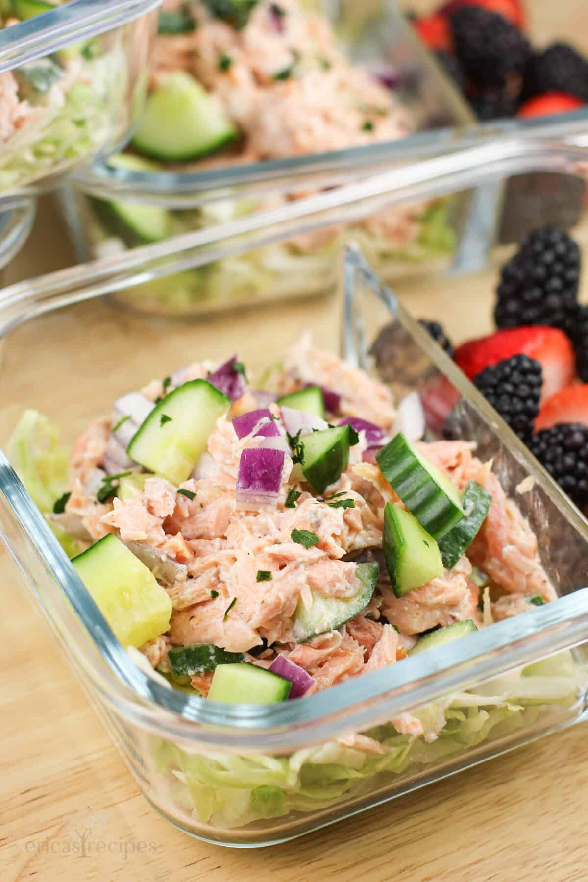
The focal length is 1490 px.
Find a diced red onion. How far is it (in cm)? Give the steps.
Position in the image: (259, 477)
Opposite edges: (251, 509), (267, 447)
Size in the image = sqrt((267 - 251)**2 + (509 - 447)**2) = 64 px
Actual size ~ 1.3 cm
Distance from the camera = focal length * actual size / size in the image = 1490 * 1.3 / 64 = 30.3 cm
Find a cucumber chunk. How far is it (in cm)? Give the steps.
Position in the image: (124, 591)
Opposite edges: (92, 545), (156, 636)
Size in the image = sqrt((156 - 92)**2 + (636 - 545)**2) = 111 px
Actual size ~ 2.2 cm
Distance from the camera = focal length * actual size / size in the image = 1490 * 2.2 / 111 = 29.5 cm
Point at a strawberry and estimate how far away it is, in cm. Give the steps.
Position in the image: (524, 345)
Opposite edges: (456, 348), (575, 360)
Size in the image = sqrt((575 - 456)**2 + (360 - 348)**2) = 120 px
Actual size ~ 3.2 cm
Distance from the camera = focal length * actual size / size in the image = 1490 * 3.2 / 120 = 39.7 cm
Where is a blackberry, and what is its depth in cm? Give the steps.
Position in the image: (539, 281)
Opposite edges: (514, 327), (564, 232)
Size in the image = sqrt((564 - 514)**2 + (327 - 232)**2) = 107 px
Actual size ~ 3.0 cm
Distance from the camera = focal length * actual size / size in the image = 1490 * 3.0 / 107 = 41.8 cm
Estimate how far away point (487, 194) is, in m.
0.433
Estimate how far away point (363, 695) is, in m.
0.274
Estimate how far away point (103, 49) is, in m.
0.383
